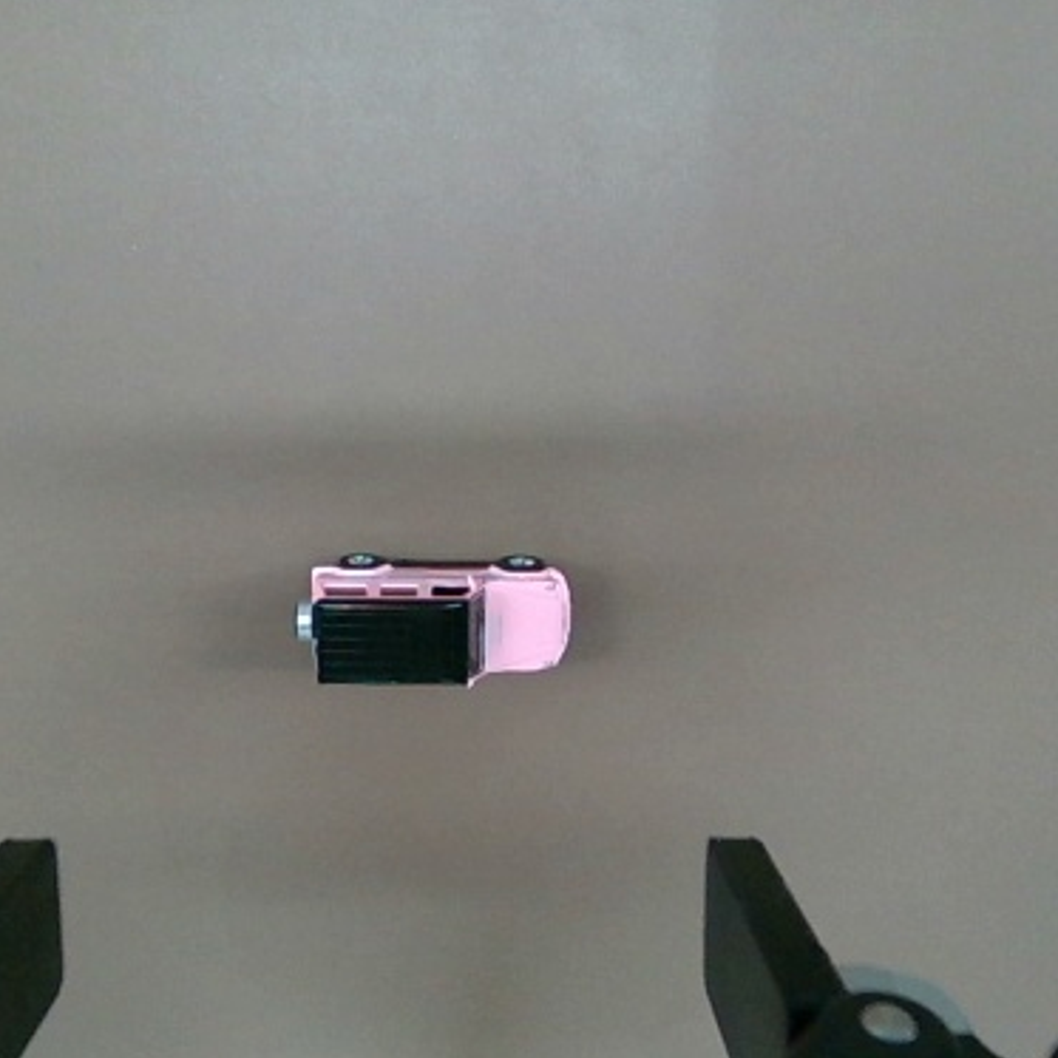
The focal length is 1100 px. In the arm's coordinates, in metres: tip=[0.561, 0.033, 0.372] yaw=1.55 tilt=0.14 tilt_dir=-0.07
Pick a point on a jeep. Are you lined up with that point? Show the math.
Jeep: pixel (441, 625)
Going straight down, the gripper lands at: (436, 399)
Offset right in the image ~ 0.000 m
Offset up in the image ~ -0.098 m
Image right, in the arm's axes = (cos(yaw), sin(yaw)) = (cos(1.55), sin(1.55)) = (0.021, 1.000)
Image up, in the arm's axes = (-sin(yaw), cos(yaw)) = (-1.000, 0.021)
Move = offset right * image right + offset up * image up = 0.000 * (0.021, 1.000) + (-0.098) * (-1.000, 0.021) = (0.098, -0.002) m
New position = tip + move = (0.561, 0.033) + (0.098, -0.002) = (0.659, 0.031) m
Distance to move = sqrt(0.098**2 + (-0.002)**2) = 0.098 m
Lined up (within 0.02 m)? 0.098 >= 0.02, so no
